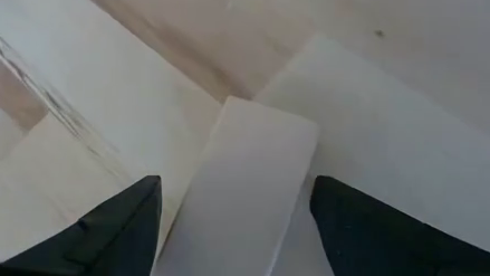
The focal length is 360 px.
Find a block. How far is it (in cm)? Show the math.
Position in the image: (237, 206)
Edges: (185, 194), (285, 230)
Size in the image = sqrt((285 - 185)^2 + (230 - 194)^2) = 106 px
True size: about 2.9 cm
Distance from the camera = focal length * true size / size in the image = 360 * 2.9 / 106 = 9.8 cm
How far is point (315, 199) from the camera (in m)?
0.104
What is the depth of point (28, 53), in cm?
14.0
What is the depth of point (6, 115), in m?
0.132
